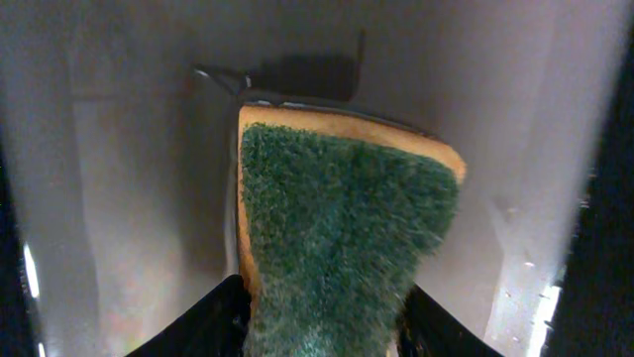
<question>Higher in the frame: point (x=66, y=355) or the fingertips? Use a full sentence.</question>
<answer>In the frame, the fingertips appear higher than point (x=66, y=355).</answer>
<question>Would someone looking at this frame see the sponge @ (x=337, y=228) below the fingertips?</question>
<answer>No.</answer>
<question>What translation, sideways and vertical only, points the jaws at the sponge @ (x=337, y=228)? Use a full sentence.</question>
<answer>For a straight-on approach to the sponge @ (x=337, y=228), shift the end effector 0.2 inches right and 1.0 inches up.</answer>
